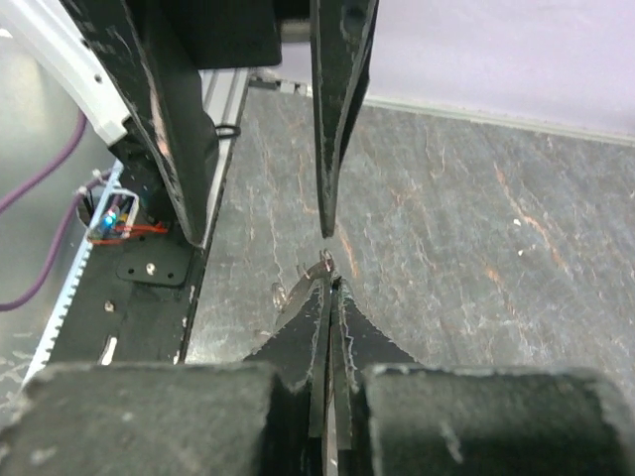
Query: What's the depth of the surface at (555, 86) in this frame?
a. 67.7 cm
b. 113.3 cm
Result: a
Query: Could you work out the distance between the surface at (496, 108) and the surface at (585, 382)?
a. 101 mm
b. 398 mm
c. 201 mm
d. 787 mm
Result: d
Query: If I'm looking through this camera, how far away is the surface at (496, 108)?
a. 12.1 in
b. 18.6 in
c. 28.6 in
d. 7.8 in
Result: c
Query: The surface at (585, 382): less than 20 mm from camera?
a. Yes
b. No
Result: b
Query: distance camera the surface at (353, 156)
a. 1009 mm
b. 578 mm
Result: b
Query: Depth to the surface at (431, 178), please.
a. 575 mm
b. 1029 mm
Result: a
